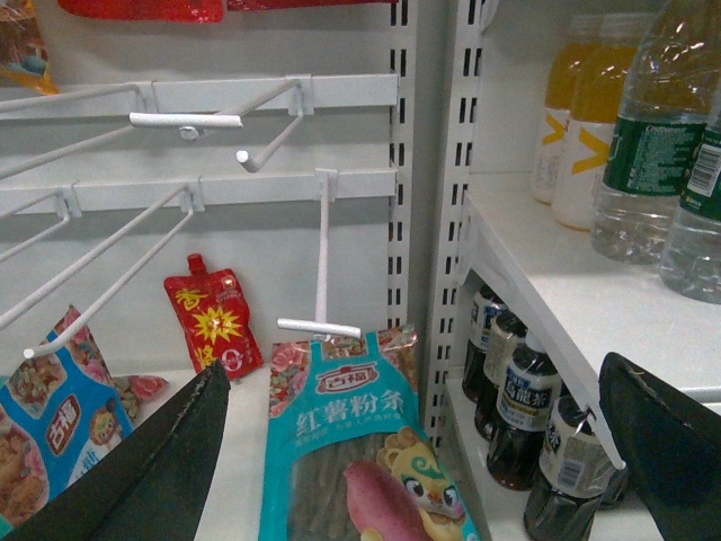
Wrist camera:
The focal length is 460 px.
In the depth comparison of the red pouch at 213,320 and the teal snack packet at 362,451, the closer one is the teal snack packet.
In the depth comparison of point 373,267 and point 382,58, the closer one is point 382,58.
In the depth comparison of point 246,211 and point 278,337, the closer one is point 246,211.
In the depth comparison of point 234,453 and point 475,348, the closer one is point 234,453.
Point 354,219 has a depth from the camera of 21.5 inches.
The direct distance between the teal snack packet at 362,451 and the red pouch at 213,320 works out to 10.1 inches.
